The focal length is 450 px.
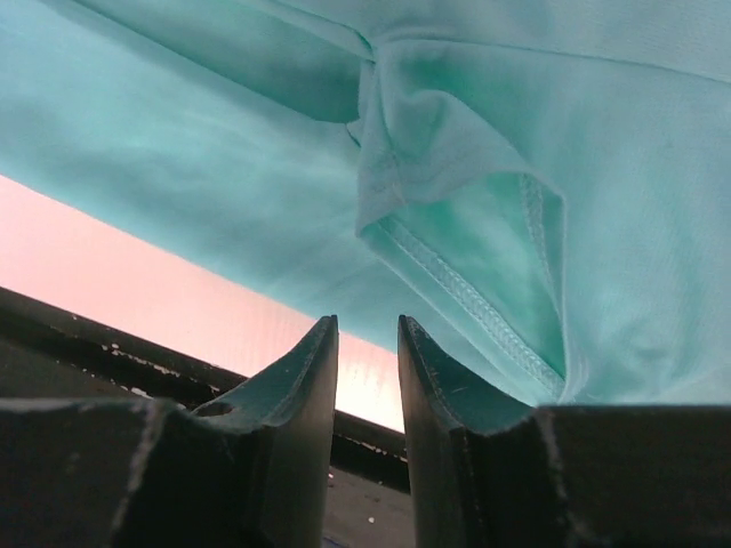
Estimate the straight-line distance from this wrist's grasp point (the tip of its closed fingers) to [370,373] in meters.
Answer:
0.079

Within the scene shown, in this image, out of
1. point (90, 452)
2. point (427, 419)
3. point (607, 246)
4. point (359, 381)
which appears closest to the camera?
point (90, 452)

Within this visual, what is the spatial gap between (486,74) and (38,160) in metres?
0.210

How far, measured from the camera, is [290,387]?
0.088 meters

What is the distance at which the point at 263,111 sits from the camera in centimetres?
17.6

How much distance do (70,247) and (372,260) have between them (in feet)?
0.547

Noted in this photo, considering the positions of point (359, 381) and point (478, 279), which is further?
point (359, 381)

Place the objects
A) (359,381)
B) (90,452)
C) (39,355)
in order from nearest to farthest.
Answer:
(90,452) < (359,381) < (39,355)

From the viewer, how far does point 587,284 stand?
0.172 metres

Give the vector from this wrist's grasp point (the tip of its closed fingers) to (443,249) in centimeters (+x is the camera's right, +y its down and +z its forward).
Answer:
(3.0, -2.8, 2.6)

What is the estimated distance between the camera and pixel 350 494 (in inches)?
10.08

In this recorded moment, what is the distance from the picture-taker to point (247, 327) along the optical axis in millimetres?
228

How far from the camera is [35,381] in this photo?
0.282 meters

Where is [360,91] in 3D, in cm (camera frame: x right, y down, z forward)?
(-0.4, -6.7, 16.0)

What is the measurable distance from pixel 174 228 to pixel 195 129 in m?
0.049

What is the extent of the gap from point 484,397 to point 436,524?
0.075ft

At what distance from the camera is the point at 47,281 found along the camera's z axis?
0.250 m

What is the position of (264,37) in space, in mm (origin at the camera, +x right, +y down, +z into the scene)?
(-40, -91, 168)

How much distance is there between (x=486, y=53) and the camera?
148 millimetres

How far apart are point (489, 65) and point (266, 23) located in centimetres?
8.4

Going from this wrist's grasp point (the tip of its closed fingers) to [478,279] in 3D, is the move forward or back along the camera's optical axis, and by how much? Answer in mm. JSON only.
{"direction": "forward", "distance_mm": 29}

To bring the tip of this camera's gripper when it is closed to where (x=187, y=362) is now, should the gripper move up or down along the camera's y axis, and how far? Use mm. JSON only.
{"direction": "down", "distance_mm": 31}

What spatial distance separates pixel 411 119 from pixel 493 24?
40mm

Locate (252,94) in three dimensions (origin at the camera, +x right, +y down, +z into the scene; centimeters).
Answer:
(-4.6, -7.2, 17.5)

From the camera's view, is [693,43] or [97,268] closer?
[693,43]

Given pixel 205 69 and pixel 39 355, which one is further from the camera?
pixel 39 355

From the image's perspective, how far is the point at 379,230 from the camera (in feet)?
0.550
